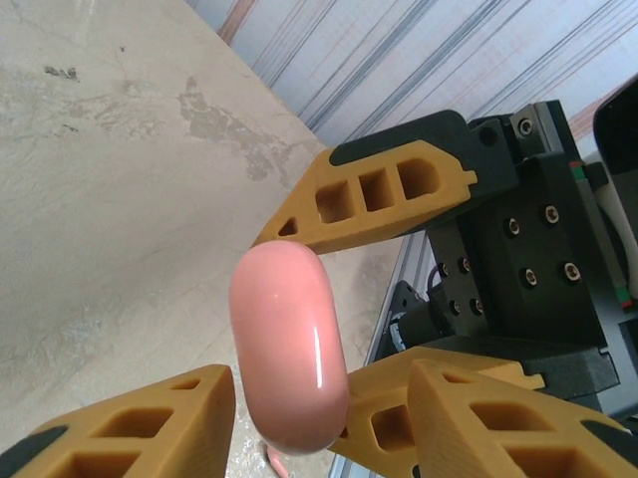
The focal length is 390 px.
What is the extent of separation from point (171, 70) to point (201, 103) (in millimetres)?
57

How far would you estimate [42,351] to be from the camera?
9.64 inches

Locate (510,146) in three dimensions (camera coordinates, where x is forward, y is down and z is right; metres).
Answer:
(0.121, -0.028, 0.061)

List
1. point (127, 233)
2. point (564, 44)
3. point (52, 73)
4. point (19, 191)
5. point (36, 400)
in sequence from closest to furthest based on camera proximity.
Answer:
point (36, 400) → point (19, 191) → point (127, 233) → point (52, 73) → point (564, 44)

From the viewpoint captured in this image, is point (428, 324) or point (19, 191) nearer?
point (19, 191)

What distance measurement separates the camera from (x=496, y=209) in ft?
0.41

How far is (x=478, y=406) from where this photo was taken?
0.07 m

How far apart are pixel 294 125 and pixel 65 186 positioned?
1.269 ft

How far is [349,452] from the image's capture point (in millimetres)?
101

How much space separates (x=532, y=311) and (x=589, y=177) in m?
0.04

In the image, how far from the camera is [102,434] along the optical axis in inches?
2.62

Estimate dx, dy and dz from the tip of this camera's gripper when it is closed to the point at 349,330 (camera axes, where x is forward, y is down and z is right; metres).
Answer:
(0.353, 0.073, 0.039)

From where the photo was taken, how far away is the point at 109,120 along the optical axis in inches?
15.15

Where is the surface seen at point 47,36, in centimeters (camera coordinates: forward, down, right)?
(39.2, -20.4, -27.3)

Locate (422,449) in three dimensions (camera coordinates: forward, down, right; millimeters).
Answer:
(83, 46, 23)

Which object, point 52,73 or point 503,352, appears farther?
point 52,73

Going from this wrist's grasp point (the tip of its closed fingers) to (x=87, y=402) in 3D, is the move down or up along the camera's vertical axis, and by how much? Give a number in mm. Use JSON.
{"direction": "down", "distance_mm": 72}

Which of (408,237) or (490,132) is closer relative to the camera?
(490,132)

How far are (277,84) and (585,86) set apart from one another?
1.619 ft

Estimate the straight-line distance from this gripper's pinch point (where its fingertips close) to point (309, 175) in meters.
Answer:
0.05

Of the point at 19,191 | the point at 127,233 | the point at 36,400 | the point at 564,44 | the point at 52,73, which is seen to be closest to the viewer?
the point at 36,400

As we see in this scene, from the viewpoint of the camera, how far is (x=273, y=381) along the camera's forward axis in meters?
0.07

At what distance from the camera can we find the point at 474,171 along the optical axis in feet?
0.34

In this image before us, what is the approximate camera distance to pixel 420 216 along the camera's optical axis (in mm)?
108

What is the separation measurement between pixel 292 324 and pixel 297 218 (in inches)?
1.59

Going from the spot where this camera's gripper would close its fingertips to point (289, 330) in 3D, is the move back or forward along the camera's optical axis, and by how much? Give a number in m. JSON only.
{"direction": "back", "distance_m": 0.021}

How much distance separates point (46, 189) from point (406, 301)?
0.44 meters
